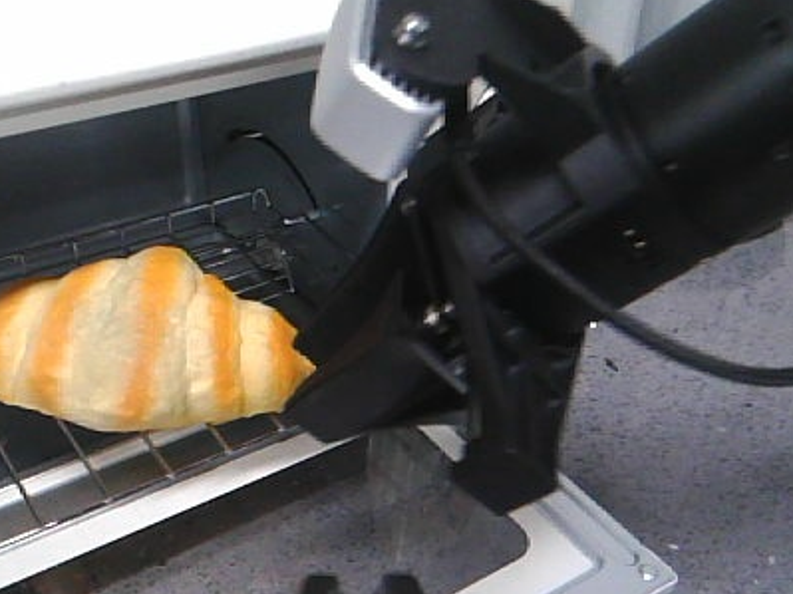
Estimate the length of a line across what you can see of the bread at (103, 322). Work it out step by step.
Physical size ≈ 6.2 cm
Edge pixels: (97, 264), (116, 429)
Size in the image = √((116 − 97)² + (429 − 264)²) = 166 px
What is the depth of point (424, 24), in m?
0.21
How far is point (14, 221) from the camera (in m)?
0.49
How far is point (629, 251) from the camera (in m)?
0.24
